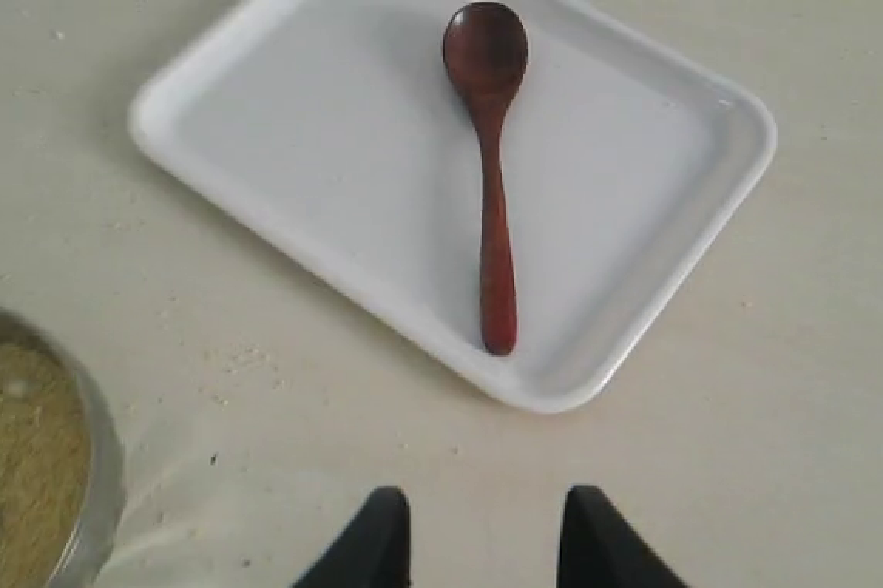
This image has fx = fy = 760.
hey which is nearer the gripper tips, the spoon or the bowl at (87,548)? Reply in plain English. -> The bowl, it's closer.
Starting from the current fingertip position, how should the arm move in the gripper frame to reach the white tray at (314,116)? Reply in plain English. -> You'd move 8.3cm left, 4.3cm up and 28.8cm forward.
